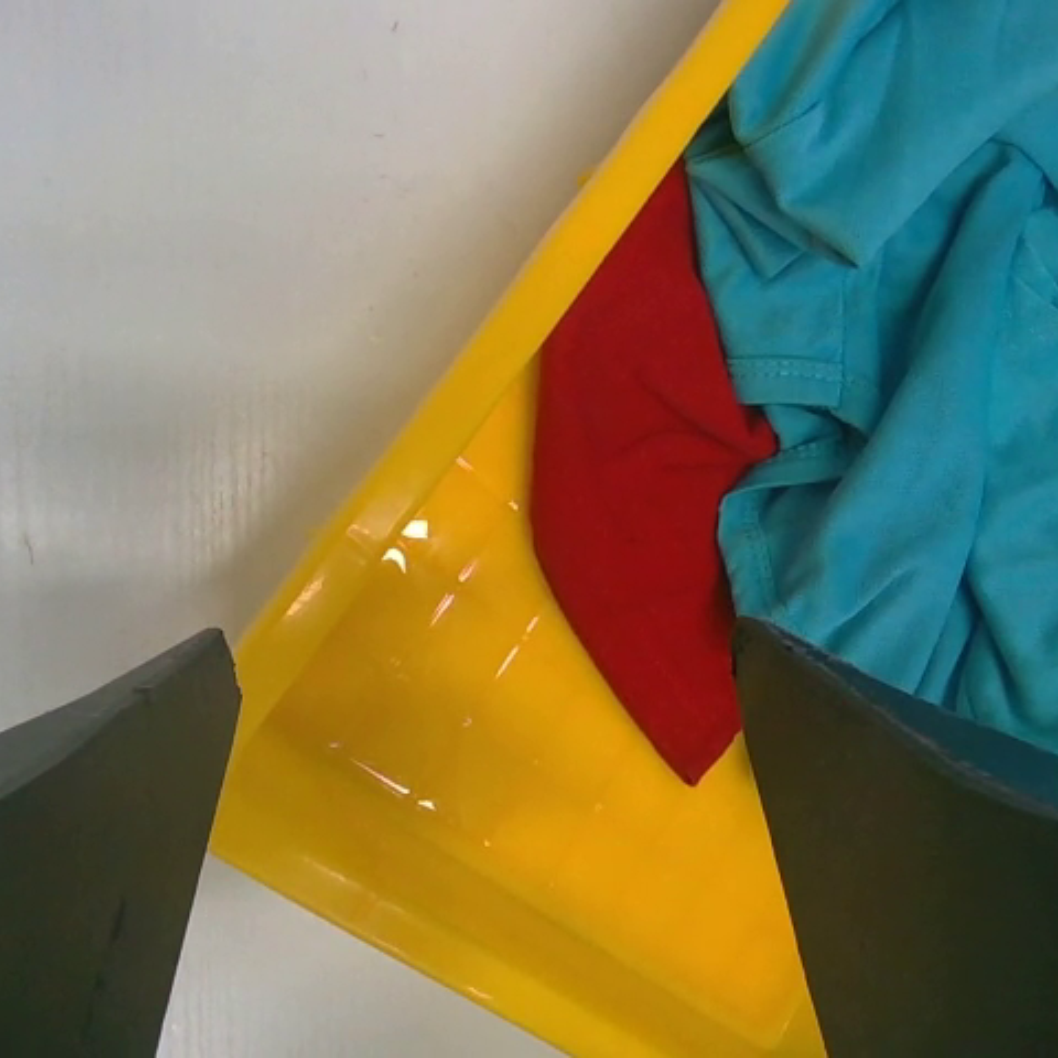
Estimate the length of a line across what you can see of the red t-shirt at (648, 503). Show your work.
Actual size ~ 16.2 cm
Edge pixels: (629, 713), (680, 163)
Apparent size = sqrt((680 - 629)**2 + (713 - 163)**2) = 552 px
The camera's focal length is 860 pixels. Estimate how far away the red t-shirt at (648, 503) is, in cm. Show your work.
Distance from the camera = focal length * actual size / apparent size = 860 * 16.2 / 552 = 25.2 cm
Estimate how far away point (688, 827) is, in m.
0.272
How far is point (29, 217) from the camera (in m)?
0.206
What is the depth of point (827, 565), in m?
0.249
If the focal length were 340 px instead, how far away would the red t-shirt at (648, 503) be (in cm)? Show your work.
Distance from the camera = focal length * actual size / apparent size = 340 * 16.2 / 552 = 10.0 cm
